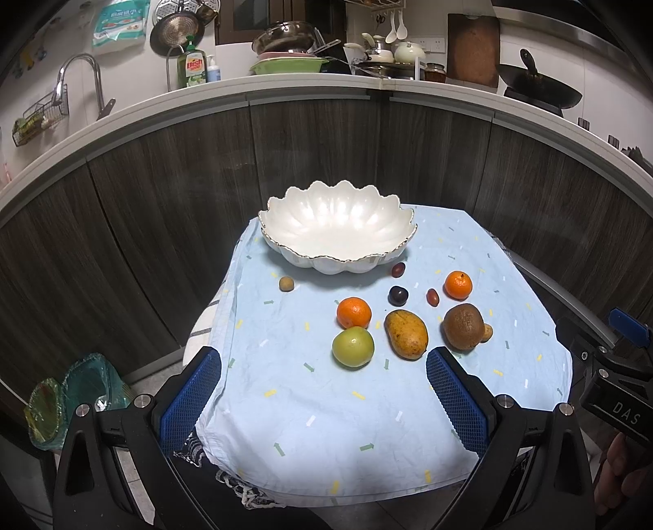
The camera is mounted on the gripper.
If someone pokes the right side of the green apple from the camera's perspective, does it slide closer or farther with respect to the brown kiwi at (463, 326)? farther
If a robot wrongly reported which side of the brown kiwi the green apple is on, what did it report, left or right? right
